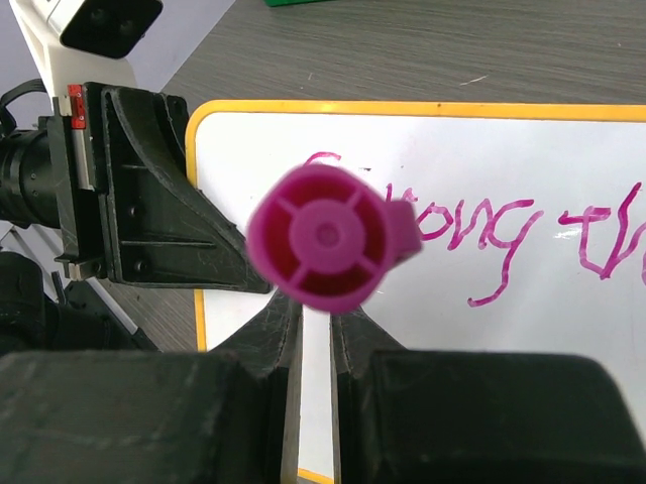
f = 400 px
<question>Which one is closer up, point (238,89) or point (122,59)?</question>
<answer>point (122,59)</answer>
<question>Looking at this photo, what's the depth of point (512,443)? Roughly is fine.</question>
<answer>approximately 30 millimetres</answer>
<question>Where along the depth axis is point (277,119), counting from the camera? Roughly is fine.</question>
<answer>approximately 184 millimetres</answer>
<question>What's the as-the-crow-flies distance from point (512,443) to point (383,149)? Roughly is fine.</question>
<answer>approximately 151 millimetres</answer>
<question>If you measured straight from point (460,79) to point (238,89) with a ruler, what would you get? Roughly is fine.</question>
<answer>approximately 274 millimetres</answer>
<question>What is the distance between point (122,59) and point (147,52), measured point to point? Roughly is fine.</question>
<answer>approximately 432 millimetres</answer>
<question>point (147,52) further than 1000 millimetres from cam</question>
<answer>no</answer>
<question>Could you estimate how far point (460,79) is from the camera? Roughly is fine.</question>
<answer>approximately 370 millimetres</answer>
